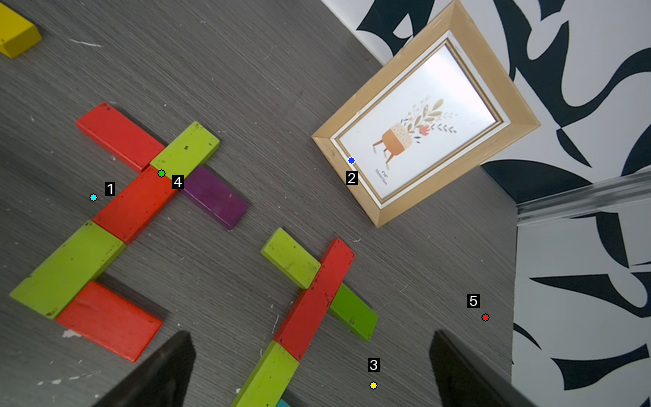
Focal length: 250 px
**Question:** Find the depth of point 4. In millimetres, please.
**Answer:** 213

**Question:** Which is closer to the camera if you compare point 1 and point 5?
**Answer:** point 1

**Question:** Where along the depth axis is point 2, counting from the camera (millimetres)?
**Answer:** 314

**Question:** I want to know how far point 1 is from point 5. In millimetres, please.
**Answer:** 517

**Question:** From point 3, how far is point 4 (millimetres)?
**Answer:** 295

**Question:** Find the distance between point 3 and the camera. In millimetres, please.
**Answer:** 274

